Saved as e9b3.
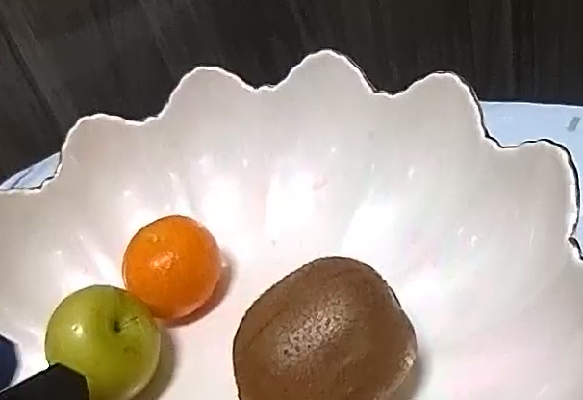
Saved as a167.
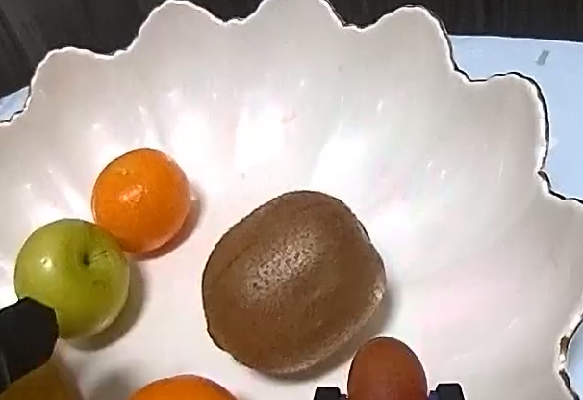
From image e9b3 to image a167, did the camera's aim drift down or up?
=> down
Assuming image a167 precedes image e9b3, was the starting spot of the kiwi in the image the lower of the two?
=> no
